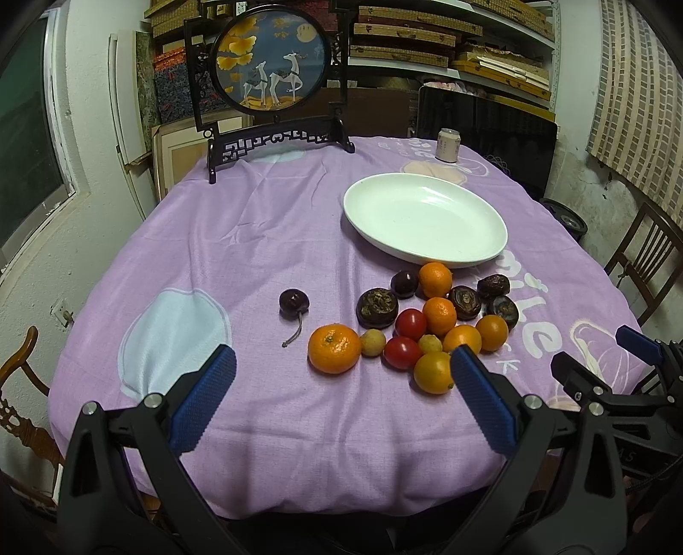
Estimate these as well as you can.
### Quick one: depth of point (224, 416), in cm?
around 17.6 cm

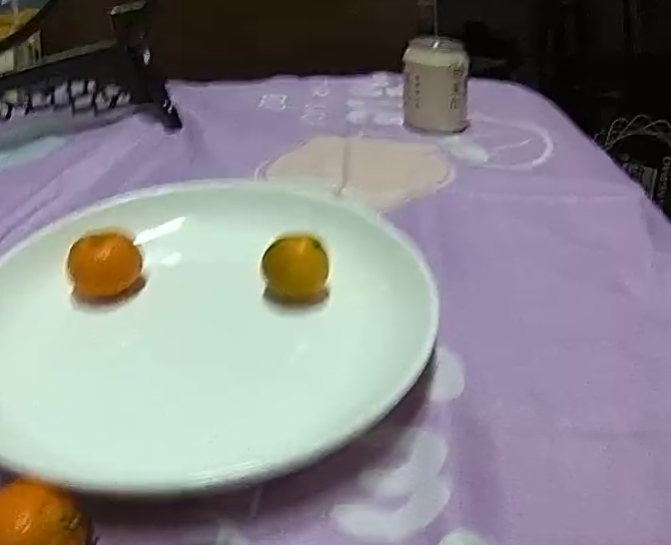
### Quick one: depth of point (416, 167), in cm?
around 51.2 cm

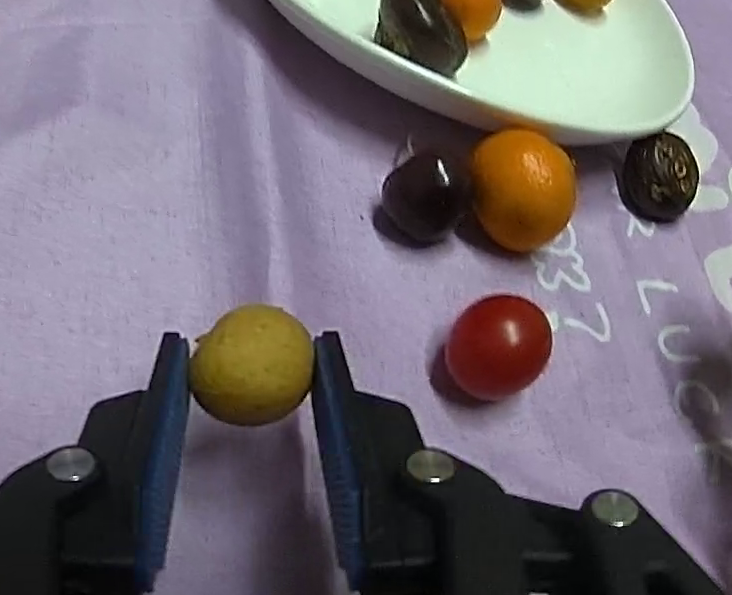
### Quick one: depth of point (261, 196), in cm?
around 19.2 cm

